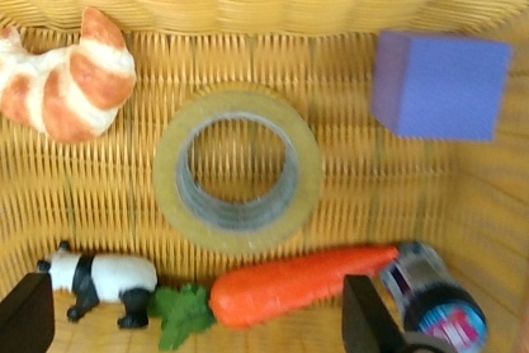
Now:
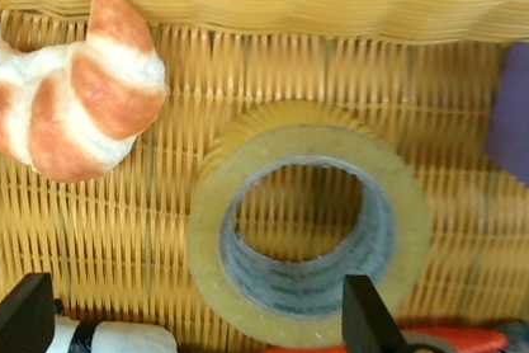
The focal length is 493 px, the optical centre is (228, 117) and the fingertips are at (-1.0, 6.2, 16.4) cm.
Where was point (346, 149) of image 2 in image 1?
[257, 106]
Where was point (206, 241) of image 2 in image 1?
[166, 178]
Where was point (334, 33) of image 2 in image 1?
[253, 31]
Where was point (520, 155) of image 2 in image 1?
[384, 109]
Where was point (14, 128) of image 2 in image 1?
[32, 104]
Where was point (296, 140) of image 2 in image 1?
[222, 102]
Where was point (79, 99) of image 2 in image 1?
[75, 82]
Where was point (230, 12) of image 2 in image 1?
[178, 19]
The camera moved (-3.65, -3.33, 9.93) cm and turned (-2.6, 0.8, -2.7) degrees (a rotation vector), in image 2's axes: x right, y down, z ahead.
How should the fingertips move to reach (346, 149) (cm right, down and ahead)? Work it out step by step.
In image 1: (257, 106)
Lens distortion: small
Without the rotation = (257, 106) rotated by (2.6, -0.8, 2.7) degrees = (251, 85)
Disparity in x = 251 - 346 = -95 px
Pixels from centre = 251 - 228 = 23 px
Depth = (focal length * move right - pixels from centre * move ahead) / disparity = (493 * (-3.65) - 23 * 9.93) / (-95) = (-1799.45 - 228.39) / (-95) = -2027.84 / (-95) = 21.3 cm
Right of the camera = (x - centre x) * depth / focal length = (346 - 228) * 21.3 / 493 = 5.1 cm
Down from the camera = (y - centre y) * depth / focal length = (149 - 117) * 21.3 / 493 = 1.4 cm
Offset = (right, down, depth) - fingertips = (5.1, 1.4, 21.3) - (-1.0, 6.2, 16.4) = (6.1, -4.8, 4.9) cm
Between the fingers? no
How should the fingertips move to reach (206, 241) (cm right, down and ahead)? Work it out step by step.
In image 1: (166, 178)
Lens distortion: small
Without the rotation = (166, 178) rotated by (2.6, -0.8, 2.7) degrees = (157, 152)
Disparity in y = 152 - 241 = -89 px
Pixels from centre = 152 - 117 = 35 px
Depth = (focal length * move down - pixels from centre * move ahead) / disparity = (493 * (-3.33) - 35 * 9.93) / (-89) = (-1641.69 - 347.55) / (-89) = -1989.24 / (-89) = 22.4 cm
Right of the camera = (x - centre x) * depth / focal length = (206 - 228) * 22.4 / 493 = -1.0 cm
Down from the camera = (y - centre y) * depth / focal length = (241 - 117) * 22.4 / 493 = 5.6 cm
Offset = (right, down, depth) - fingertips = (-1.0, 5.6, 22.4) - (-1.0, 6.2, 16.4) = (0.0, -0.6, 6.0) cm
Between the fingers? no
